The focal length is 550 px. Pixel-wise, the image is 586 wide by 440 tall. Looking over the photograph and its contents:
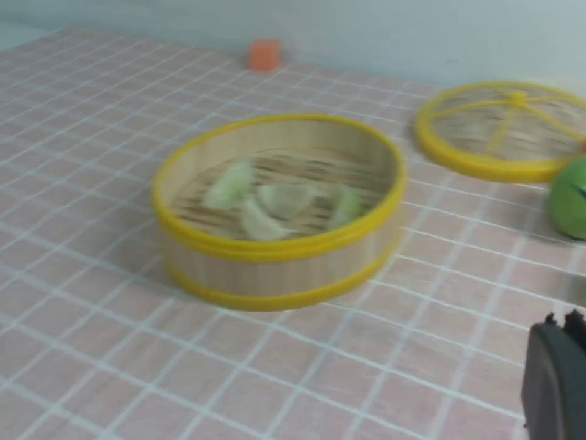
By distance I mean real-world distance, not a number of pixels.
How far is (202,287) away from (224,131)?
0.596 feet

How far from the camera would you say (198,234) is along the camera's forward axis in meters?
0.426

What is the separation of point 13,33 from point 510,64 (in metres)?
0.881

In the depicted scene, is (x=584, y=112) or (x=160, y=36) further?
(x=160, y=36)

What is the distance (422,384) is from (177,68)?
66.0cm

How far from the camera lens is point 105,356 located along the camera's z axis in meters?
0.428

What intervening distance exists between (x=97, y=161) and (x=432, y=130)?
1.270 ft

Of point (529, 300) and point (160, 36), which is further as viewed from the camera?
point (160, 36)

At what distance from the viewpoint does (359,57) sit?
0.814 metres

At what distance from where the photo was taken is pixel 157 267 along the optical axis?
19.77 inches

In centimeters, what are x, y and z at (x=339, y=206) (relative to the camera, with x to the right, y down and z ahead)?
(4.1, -1.2, 48.0)

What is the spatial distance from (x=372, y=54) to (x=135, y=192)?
0.402 meters

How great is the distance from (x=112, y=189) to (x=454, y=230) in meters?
0.361

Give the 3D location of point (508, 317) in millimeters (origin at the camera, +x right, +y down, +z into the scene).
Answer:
(168, 76, 420)

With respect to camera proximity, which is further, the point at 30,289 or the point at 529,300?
the point at 30,289

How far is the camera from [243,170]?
542mm

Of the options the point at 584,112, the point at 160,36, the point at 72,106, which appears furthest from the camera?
the point at 160,36

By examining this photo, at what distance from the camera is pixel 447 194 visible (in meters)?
0.557

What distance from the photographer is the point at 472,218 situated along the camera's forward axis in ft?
1.712

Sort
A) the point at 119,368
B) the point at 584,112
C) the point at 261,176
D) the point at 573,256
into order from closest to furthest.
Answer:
the point at 119,368 < the point at 573,256 < the point at 261,176 < the point at 584,112

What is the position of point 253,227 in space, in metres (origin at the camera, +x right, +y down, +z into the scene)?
(-0.033, 0.006, 0.466)

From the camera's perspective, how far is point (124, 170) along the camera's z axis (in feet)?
2.107

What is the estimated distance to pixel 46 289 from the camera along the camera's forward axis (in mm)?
495
